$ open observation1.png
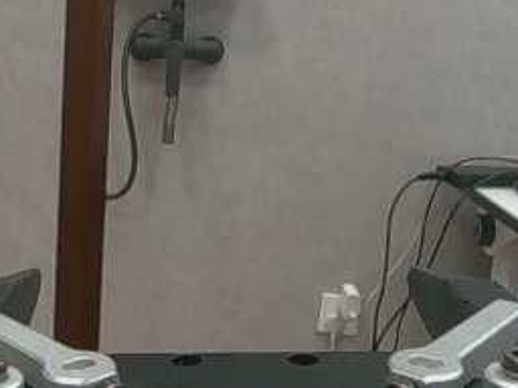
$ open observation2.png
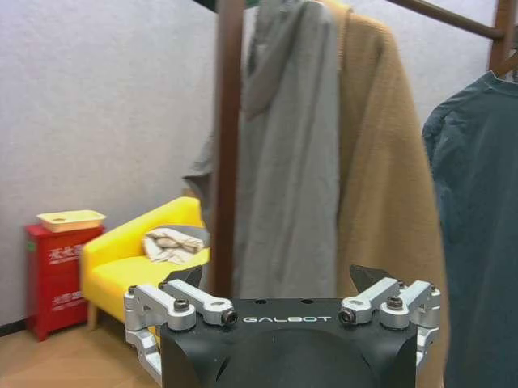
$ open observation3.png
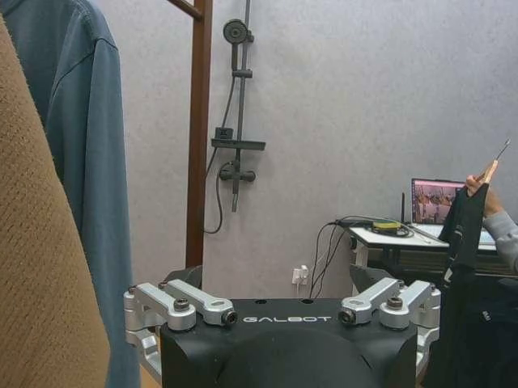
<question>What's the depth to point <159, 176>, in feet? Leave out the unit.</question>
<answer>5.8</answer>
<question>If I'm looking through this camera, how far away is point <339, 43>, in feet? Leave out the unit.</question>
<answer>5.6</answer>
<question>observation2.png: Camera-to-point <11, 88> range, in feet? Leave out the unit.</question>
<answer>5.0</answer>
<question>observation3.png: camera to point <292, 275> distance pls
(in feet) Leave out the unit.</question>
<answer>6.1</answer>
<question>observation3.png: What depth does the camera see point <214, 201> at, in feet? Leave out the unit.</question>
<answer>5.9</answer>
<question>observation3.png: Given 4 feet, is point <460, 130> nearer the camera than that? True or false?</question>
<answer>False.</answer>
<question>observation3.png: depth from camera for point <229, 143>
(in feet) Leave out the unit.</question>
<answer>5.3</answer>
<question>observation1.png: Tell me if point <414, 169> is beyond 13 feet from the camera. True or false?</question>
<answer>False.</answer>
